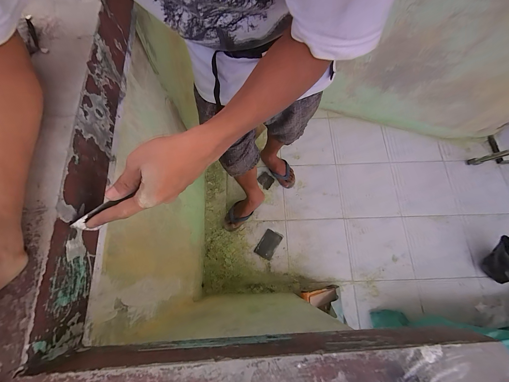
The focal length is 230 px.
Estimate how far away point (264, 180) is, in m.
1.240
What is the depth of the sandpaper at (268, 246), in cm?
114.6
